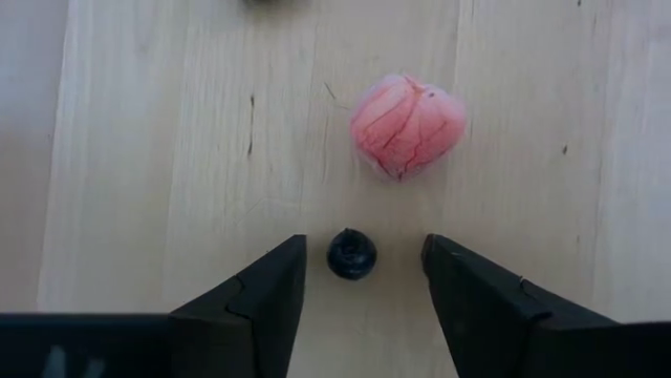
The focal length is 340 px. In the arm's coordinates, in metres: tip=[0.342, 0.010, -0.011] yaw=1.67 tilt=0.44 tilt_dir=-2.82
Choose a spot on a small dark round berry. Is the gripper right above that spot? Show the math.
Small dark round berry: at (351, 252)
Going straight down, the gripper lands at: (369, 252)
Error right in the image ≈ -0.006 m
Error up in the image ≈ 0.001 m
Image right, in the arm's axes = (cos(yaw), sin(yaw)) = (cos(1.67), sin(1.67)) = (-0.099, 0.995)
Image up, in the arm's axes = (-sin(yaw), cos(yaw)) = (-0.995, -0.099)
Move = error right · image right + error up · image up = -0.006 · (-0.099, 0.995) + 0.001 · (-0.995, -0.099) = (0.000, -0.006) m
New position = tip + move = (0.342, 0.010) + (0.000, -0.006) = (0.342, 0.004) m
Length of the move = √(0.000² + (-0.006)²) = 0.006 m
Lined up (within 0.02 m)? 0.006 < 0.02, so yes
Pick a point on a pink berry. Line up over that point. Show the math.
Pink berry: at (408, 125)
Going straight down, the gripper lands at: (369, 252)
Error right in the image ≈ 0.011 m
Error up in the image ≈ 0.035 m
Image right, in the arm's axes = (cos(yaw), sin(yaw)) = (cos(1.67), sin(1.67)) = (-0.099, 0.995)
Image up, in the arm's axes = (-sin(yaw), cos(yaw)) = (-0.995, -0.099)
Move = error right · image right + error up · image up = 0.011 · (-0.099, 0.995) + 0.035 · (-0.995, -0.099) = (-0.036, 0.007) m
New position = tip + move = (0.342, 0.010) + (-0.036, 0.007) = (0.306, 0.017) m
Length of the move = √((-0.036)² + 0.007²) = 0.037 m
Lined up to begin with (within 0.02 m)? 0.037 ≥ 0.02, so no
